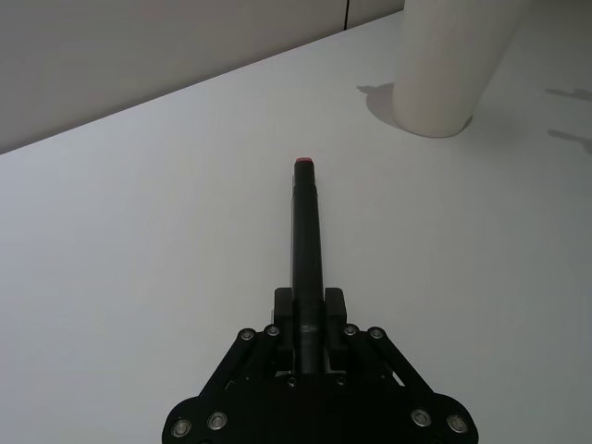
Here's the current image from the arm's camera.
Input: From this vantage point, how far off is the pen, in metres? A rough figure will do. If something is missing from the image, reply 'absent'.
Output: 0.19
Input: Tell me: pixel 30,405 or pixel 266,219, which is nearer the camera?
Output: pixel 30,405
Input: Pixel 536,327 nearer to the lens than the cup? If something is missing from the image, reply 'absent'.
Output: Yep.
